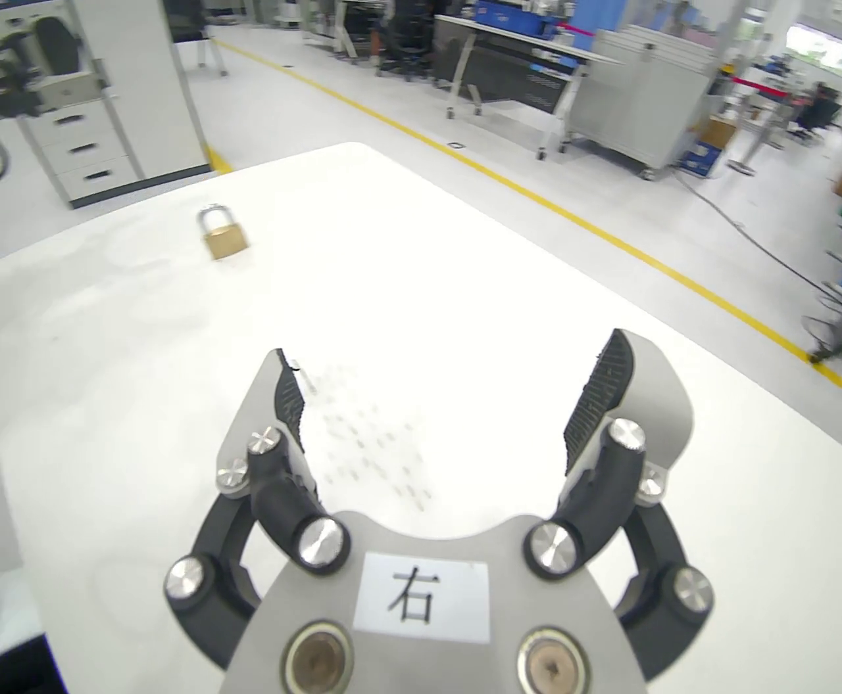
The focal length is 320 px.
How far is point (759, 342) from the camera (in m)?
1.441
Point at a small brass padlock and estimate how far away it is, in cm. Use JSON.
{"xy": [226, 239], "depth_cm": 36.9}
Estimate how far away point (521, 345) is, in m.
0.338
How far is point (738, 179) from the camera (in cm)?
281.1
